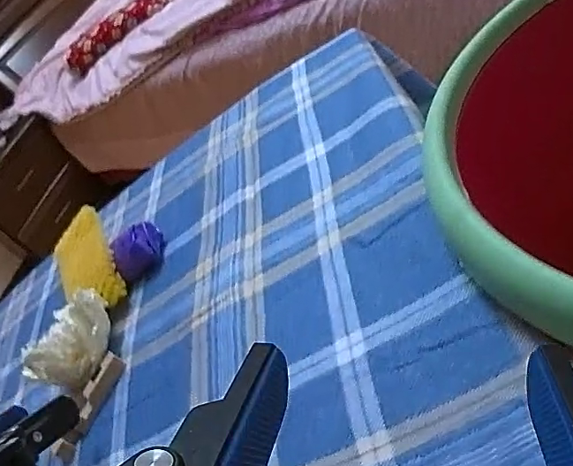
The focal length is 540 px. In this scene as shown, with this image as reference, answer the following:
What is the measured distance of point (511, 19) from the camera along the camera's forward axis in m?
0.25

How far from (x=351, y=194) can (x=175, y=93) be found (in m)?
1.08

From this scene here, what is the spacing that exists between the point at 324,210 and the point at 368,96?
9.2cm

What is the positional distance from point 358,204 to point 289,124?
0.13 m

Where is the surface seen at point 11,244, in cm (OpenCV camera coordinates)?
(-104.6, 4.9, 186.7)

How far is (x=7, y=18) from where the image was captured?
6.480ft

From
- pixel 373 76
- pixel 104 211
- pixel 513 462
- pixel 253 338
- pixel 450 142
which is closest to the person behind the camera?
pixel 513 462

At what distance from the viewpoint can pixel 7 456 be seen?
20.2 centimetres

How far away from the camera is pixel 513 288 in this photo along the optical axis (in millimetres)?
157

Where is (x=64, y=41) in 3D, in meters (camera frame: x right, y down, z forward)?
(-0.930, -0.739, 1.979)

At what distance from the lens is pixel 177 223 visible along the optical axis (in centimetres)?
38.8

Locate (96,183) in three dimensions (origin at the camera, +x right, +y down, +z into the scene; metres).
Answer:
(-0.730, -0.178, 1.988)

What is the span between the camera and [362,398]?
7.67 inches

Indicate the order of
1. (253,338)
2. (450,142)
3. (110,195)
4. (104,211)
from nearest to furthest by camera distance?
(450,142)
(253,338)
(104,211)
(110,195)

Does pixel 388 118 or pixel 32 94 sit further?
pixel 32 94

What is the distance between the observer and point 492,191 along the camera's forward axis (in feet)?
0.81

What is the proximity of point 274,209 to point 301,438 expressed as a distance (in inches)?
5.83

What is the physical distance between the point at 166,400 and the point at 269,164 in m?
0.16

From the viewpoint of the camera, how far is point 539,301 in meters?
0.15

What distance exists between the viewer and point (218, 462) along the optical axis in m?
0.08

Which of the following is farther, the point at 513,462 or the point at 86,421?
the point at 86,421

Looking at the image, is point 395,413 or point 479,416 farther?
point 395,413

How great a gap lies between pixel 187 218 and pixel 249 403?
0.29m
